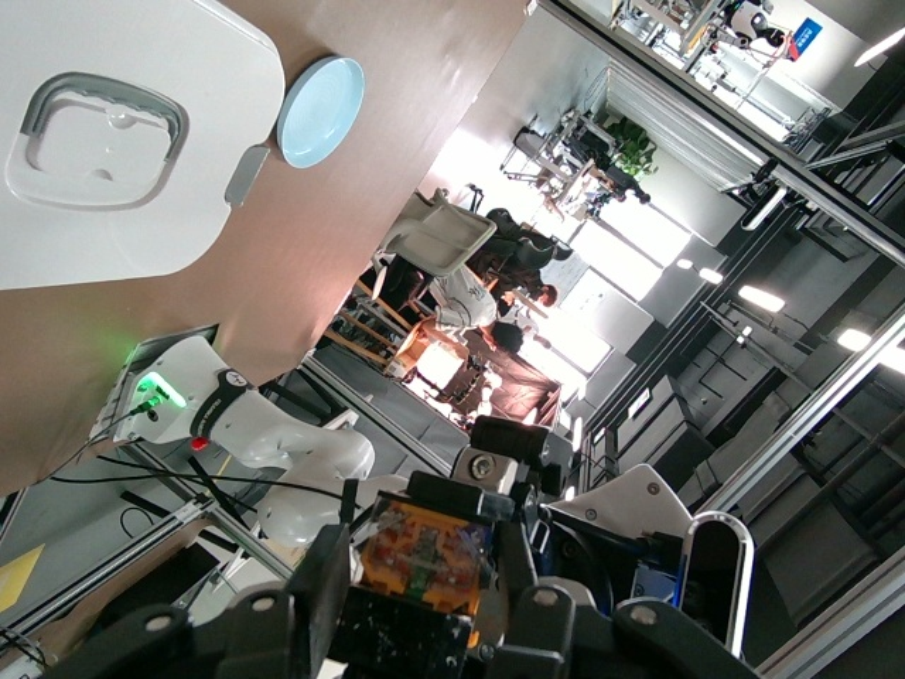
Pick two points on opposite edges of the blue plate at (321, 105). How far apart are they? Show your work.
True size ≈ 17.4 cm
Opposite edges: (292, 164), (346, 58)
Size in the image = √((346 − 292)² + (164 − 58)²) = 119 px
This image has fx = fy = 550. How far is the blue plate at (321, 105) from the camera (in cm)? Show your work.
Distance = focal length × true size ÷ size in the image = 550 × 17.4 ÷ 119 = 80.4 cm
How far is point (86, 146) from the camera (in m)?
0.353
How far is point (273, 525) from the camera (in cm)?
84.7
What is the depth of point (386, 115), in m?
1.060
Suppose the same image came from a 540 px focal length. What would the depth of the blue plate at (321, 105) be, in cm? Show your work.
Distance = focal length × true size ÷ size in the image = 540 × 17.4 ÷ 119 = 79.0 cm
